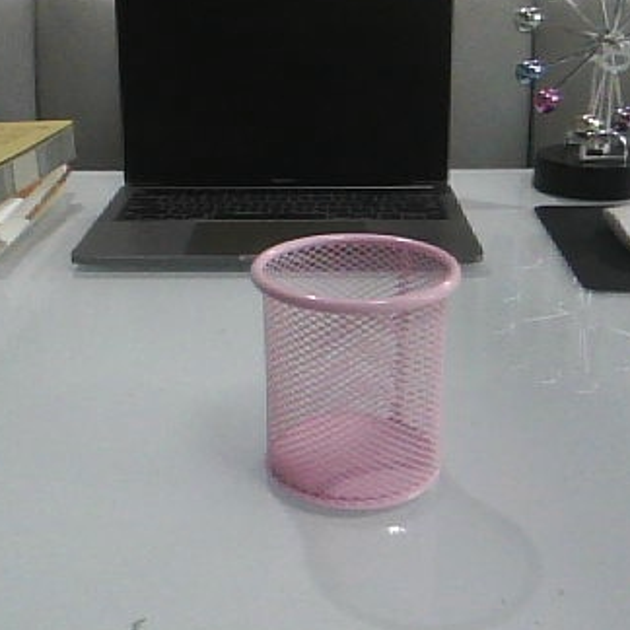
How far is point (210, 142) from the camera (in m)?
0.874
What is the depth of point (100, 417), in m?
0.493
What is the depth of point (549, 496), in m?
0.423
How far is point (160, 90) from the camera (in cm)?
86.8
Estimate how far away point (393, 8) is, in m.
0.852
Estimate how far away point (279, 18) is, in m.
0.854
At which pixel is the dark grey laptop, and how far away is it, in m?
(265, 96), 0.871 m
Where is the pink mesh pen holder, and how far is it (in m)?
(356, 323), 0.379 m
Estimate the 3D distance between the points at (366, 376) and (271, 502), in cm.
7.7
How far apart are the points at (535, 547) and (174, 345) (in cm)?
26.7
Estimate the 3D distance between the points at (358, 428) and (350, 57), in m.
0.555
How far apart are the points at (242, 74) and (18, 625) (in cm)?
62.8
